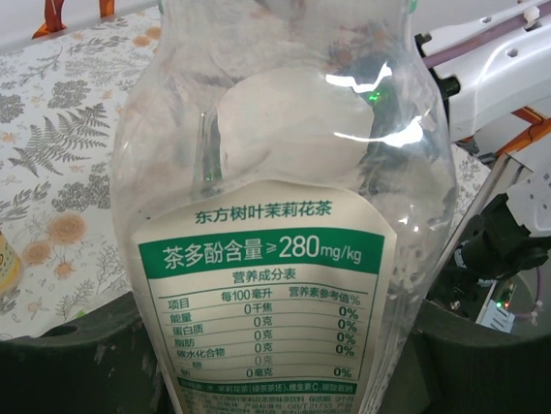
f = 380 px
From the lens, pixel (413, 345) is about 7.2cm away.
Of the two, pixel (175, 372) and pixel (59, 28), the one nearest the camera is pixel (175, 372).
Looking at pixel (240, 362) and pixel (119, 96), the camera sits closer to pixel (240, 362).
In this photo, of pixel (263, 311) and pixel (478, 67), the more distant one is pixel (478, 67).
